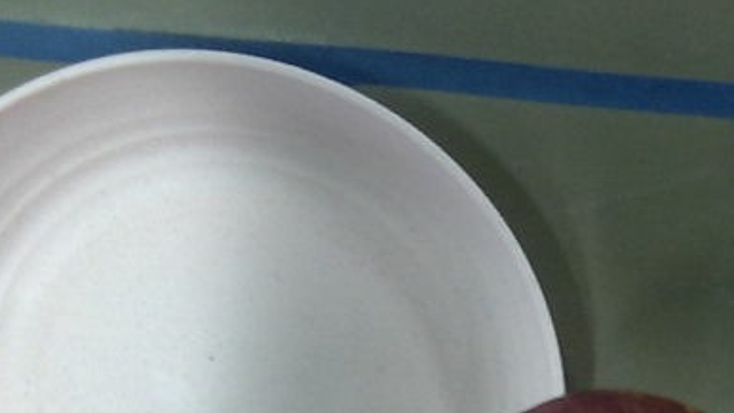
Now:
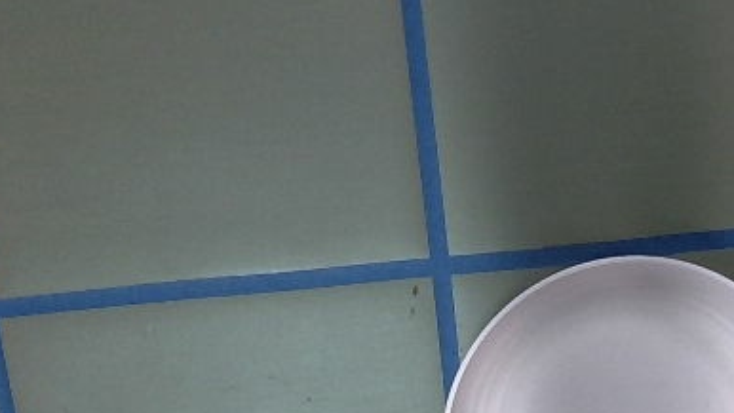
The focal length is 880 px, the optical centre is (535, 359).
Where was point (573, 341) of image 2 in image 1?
[146, 211]
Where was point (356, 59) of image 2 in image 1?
out of view
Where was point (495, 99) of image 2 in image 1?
out of view
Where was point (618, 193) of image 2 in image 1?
out of view
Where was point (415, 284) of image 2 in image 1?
out of view
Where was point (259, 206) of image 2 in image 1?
out of view
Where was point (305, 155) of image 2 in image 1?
out of view
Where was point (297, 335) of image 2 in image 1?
out of view
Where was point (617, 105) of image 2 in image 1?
out of view
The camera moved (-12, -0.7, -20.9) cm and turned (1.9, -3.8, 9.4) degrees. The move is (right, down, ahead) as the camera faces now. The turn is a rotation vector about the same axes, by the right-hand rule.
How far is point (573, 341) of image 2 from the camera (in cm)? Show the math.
In image 1: (146, 211)
Lens distortion: small
Without the rotation = (146, 211) rotated by (-1.9, 3.8, -9.4) degrees = (199, 303)
Parallax in x = 199 − 573 = -374 px
Pixels from centre = 199 − 535 = -336 px
Depth = (focal length × move right − pixels from centre × move ahead) ÷ parallax = (880 × (-12) − (-336) × (-20.9)) ÷ (-374) = (-10560 − 7022.4) ÷ (-374) = -17582.4 ÷ (-374) = 47.0 cm
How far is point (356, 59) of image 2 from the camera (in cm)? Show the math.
In image 1: out of view, so can't triangulate
Estimated depth ≈ 44.8 cm
